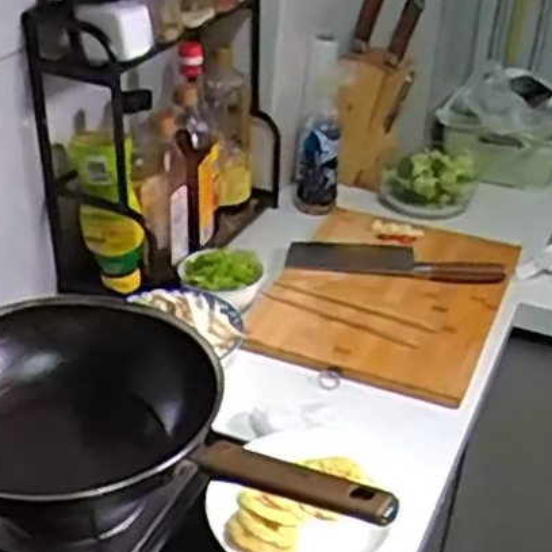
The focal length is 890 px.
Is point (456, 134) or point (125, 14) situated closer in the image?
point (125, 14)

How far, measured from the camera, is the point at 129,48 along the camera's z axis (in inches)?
40.21

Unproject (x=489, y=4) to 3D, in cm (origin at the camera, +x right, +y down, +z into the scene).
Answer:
(36.2, -45.9, 155.3)

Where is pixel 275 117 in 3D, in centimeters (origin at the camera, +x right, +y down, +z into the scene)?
(-0.1, -24.4, 138.9)

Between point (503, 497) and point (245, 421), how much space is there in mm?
710

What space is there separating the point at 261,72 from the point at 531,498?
2.744 ft

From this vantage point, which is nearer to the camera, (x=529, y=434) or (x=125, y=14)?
(x=125, y=14)

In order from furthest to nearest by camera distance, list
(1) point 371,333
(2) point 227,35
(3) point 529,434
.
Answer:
(3) point 529,434 → (2) point 227,35 → (1) point 371,333

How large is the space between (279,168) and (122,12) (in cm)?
48.0

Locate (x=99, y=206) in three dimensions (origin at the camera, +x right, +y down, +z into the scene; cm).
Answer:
(-22.6, -8.8, 114.1)

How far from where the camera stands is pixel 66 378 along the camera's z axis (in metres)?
0.921

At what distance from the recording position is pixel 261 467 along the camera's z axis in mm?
710

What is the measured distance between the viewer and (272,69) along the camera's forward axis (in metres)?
1.346

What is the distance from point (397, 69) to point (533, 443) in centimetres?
64.1

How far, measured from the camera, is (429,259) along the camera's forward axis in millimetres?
1311

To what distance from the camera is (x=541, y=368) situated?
52.58 inches

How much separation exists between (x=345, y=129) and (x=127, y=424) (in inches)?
28.17

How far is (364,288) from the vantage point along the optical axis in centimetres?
126.6

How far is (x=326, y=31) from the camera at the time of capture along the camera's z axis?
1396 mm

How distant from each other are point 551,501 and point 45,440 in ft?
3.100

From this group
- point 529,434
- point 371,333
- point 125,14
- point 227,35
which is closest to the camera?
point 125,14

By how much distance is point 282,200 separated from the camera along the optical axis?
1.456 m
